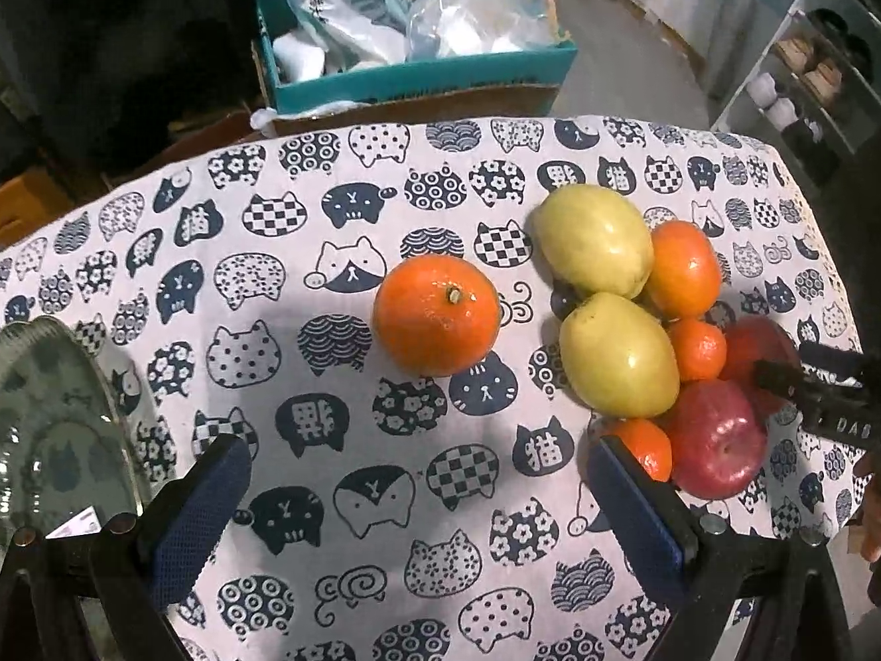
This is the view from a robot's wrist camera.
Prompt: Is the lone orange small enough across to fit a 4 cm opening?
Response: no

Prompt: In terms of distance to the camera, which is greater: the cat-print tablecloth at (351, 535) or the teal box?
Response: the teal box

Prompt: Using depth, how far is the cat-print tablecloth from the lone orange at (434, 316), in centimetres?
Response: approximately 11.7 cm

